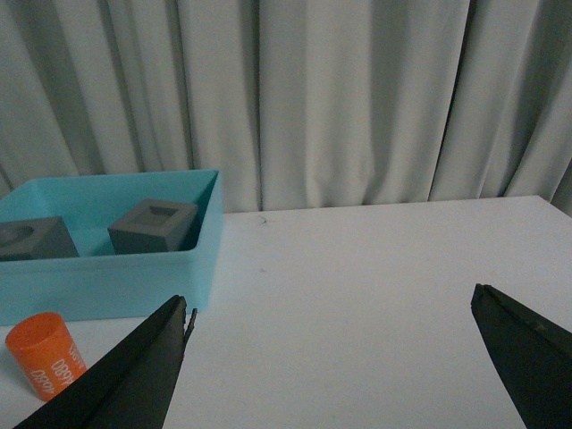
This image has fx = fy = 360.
Please find the distance between the orange cylinder at (x=40, y=343) and the gripper's fingertips. Give it in m. A rough figure will do. roughly 0.34 m
State whether the square-recess gray cube at (x=157, y=225) appears left or right of the gripper. left
The square-recess gray cube at (x=157, y=225): still ahead of the fingertips after they advance 0.8 m in the direction they face? no
